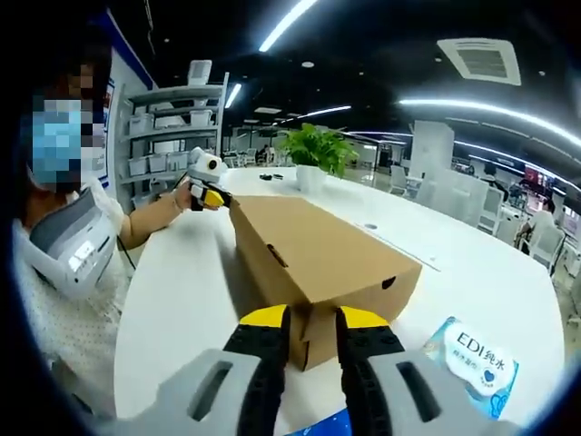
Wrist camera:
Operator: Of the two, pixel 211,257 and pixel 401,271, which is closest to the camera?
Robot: pixel 401,271
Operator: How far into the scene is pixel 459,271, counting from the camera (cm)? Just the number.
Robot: 32.3
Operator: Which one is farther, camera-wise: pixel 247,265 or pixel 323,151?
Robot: pixel 323,151
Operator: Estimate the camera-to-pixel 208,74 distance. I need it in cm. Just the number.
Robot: 174.3
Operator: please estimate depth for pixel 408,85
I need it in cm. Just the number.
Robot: 243.7
